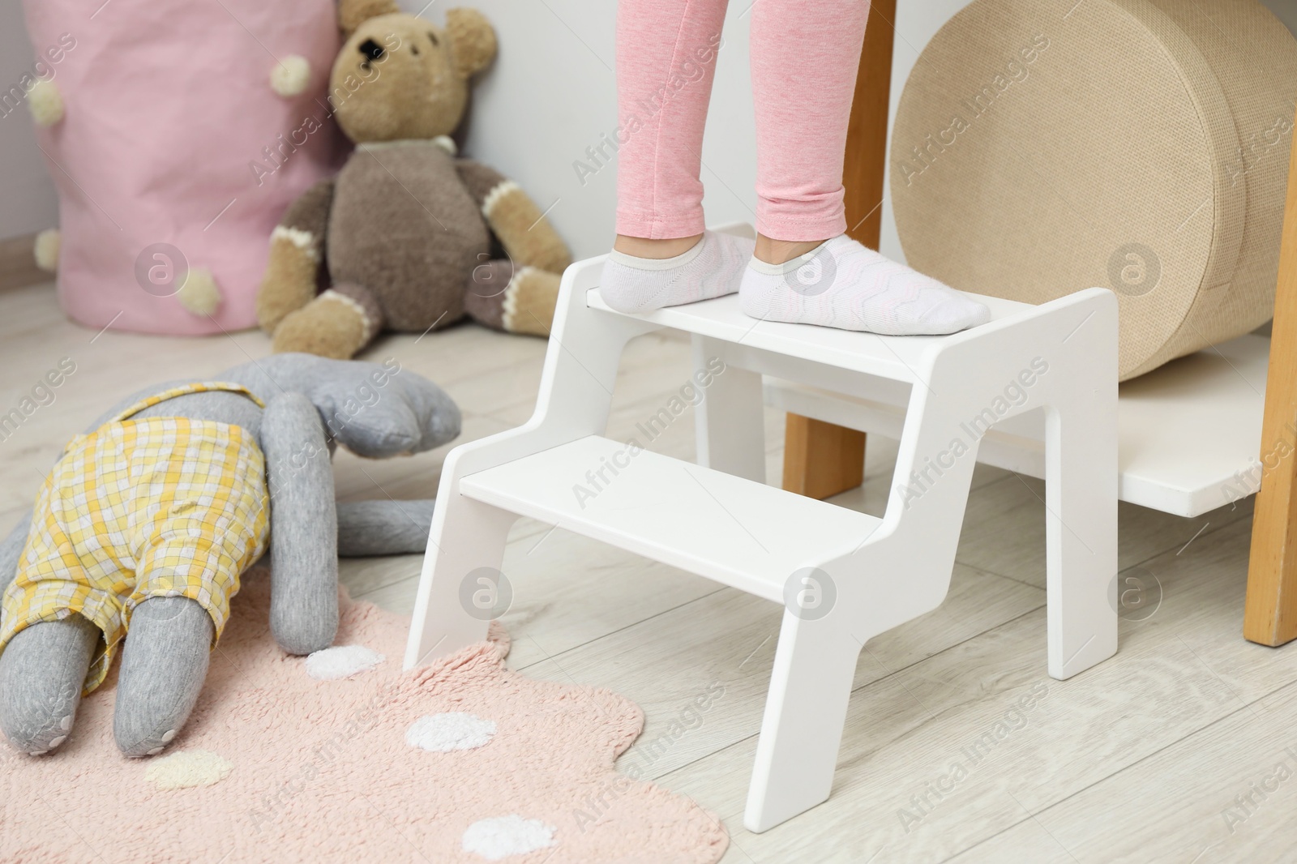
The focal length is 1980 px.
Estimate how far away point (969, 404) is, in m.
1.257
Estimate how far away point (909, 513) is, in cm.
123.0
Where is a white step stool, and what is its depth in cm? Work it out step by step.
Location: (789, 527)
Opposite edges: (436, 516), (1115, 470)
Span in pixels = √((1115 − 436)² + (516 − 470)²) = 681 px
Actual span ≈ 45.2 cm
Distance from the camera = focal length × actual span / span in pixels = 1980 × 45.2 / 681 = 131.4 cm
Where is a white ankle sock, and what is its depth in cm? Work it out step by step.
Location: (856, 292)
Opposite edges: (745, 279), (989, 310)
Span in pixels = √((989 − 745)² + (310 − 279)²) = 246 px
Actual span ≈ 16.2 cm
Distance from the camera = focal length × actual span / span in pixels = 1980 × 16.2 / 246 = 130.4 cm
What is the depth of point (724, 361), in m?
1.541
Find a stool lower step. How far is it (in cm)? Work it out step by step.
Location: (674, 513)
Opposite edges: (471, 474), (856, 548)
Span in pixels = √((856 − 471)² + (548 − 474)²) = 392 px
Actual span ≈ 25.9 cm
Distance from the camera = focal length × actual span / span in pixels = 1980 × 25.9 / 392 = 130.8 cm
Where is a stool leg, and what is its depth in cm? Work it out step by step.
Location: (1080, 540)
Opposite edges: (1080, 408), (1082, 669)
Span in pixels = √((1082 − 1080)² + (669 − 408)²) = 261 px
Actual span ≈ 17.9 cm
Distance from the camera = focal length × actual span / span in pixels = 1980 × 17.9 / 261 = 135.8 cm
